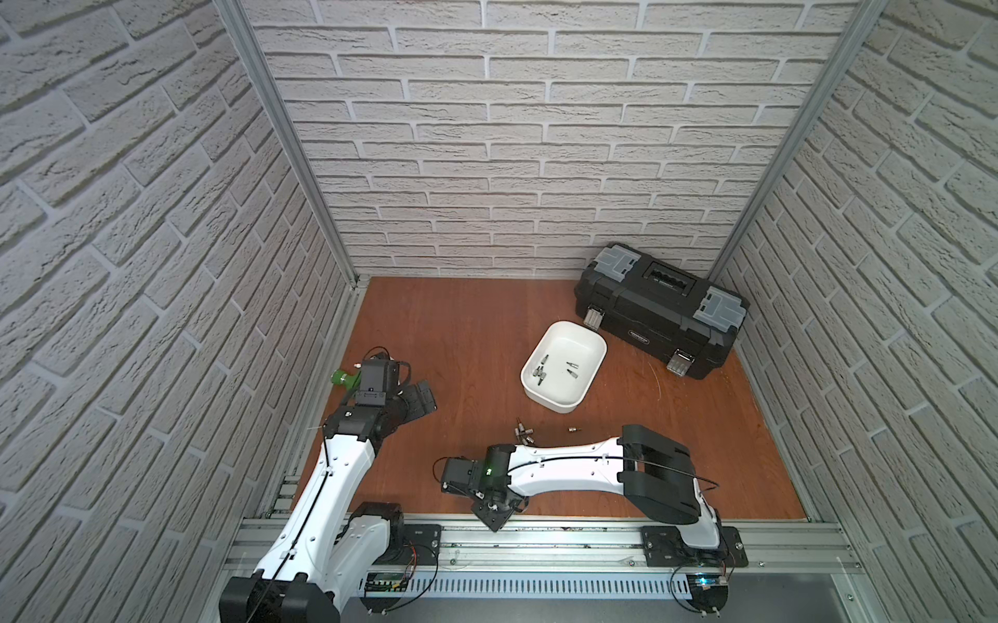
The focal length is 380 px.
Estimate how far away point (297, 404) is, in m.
0.974
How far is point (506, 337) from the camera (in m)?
1.096
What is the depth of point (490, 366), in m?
1.027
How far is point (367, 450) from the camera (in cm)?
52.8
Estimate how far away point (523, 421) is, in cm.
92.5
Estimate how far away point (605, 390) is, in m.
0.979
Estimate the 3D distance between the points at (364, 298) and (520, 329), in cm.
50.3
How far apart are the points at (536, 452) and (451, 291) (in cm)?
72.8
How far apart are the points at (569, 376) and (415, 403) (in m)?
0.432
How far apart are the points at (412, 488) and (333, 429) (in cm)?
35.9
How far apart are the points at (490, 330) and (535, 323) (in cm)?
13.5
